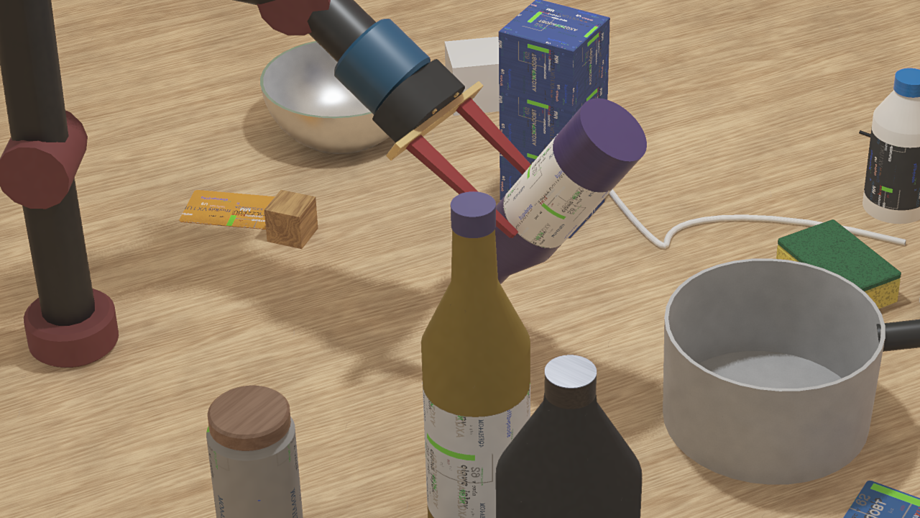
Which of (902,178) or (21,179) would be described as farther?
(902,178)

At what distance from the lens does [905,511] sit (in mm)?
1463

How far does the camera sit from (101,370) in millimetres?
1622

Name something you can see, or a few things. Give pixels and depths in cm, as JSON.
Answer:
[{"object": "block", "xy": [291, 219], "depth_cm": 174.6}]

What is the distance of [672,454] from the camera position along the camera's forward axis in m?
1.523

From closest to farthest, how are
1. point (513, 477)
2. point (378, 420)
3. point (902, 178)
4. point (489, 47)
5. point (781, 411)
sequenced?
point (513, 477)
point (781, 411)
point (378, 420)
point (902, 178)
point (489, 47)

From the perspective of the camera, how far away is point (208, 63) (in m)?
2.043

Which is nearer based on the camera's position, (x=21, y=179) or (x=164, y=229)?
(x=21, y=179)

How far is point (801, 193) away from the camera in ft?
5.973

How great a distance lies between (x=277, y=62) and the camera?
1.915m

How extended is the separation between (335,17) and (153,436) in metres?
0.365

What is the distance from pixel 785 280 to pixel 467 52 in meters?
0.498

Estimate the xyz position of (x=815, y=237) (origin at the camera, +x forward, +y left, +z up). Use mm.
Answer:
(1704, -313, 19)

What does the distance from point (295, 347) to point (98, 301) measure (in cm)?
17.2

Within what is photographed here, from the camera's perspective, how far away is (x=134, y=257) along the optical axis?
175.5 centimetres

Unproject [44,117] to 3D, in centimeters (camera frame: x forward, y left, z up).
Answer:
(150.2, 32.2, 11.0)

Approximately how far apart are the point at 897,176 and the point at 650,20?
441 mm

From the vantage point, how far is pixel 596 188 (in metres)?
1.473
